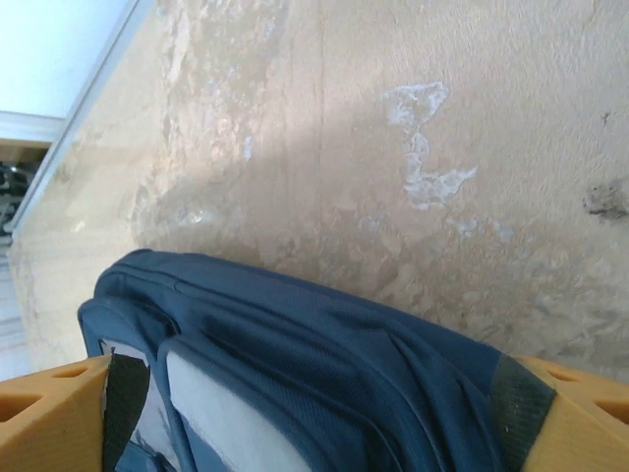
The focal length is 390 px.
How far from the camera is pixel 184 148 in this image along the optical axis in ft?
0.92

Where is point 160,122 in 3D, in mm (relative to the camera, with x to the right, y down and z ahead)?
(-120, -87, 295)

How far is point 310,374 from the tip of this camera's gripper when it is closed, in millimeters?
42

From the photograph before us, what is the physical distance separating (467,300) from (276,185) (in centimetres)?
12.1

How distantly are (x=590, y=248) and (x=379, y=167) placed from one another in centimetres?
9.1

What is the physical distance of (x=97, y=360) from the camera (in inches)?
3.42

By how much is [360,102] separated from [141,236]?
0.24 meters

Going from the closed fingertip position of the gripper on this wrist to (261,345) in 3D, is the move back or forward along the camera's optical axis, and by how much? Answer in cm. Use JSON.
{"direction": "forward", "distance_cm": 5.3}

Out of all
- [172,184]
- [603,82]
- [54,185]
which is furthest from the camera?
[54,185]

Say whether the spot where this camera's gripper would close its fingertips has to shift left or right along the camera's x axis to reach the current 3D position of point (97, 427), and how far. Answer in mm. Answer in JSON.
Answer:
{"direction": "left", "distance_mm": 46}

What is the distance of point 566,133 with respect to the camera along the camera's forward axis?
135 millimetres

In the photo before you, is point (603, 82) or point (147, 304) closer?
point (603, 82)

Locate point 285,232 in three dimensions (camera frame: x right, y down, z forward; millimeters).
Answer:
(-18, -1, 224)

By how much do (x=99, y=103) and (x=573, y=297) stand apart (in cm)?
39.9

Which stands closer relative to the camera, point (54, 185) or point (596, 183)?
point (596, 183)

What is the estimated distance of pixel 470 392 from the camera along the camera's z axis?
0.12 m

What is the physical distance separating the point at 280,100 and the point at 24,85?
1.320 feet

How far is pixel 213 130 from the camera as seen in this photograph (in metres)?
0.26

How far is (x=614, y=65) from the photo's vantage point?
0.409 feet

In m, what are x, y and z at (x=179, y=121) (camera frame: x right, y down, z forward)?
(-0.100, -0.083, 0.279)

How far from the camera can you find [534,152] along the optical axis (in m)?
0.14

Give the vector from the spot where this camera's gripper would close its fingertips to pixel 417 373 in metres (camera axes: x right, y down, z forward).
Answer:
(0.032, 0.010, 0.032)

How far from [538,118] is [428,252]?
6.8 cm

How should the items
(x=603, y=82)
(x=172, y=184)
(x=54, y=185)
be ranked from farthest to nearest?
(x=54, y=185)
(x=172, y=184)
(x=603, y=82)

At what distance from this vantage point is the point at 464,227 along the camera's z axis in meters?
0.16

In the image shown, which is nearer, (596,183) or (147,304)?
(596,183)

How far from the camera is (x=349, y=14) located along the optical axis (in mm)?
183
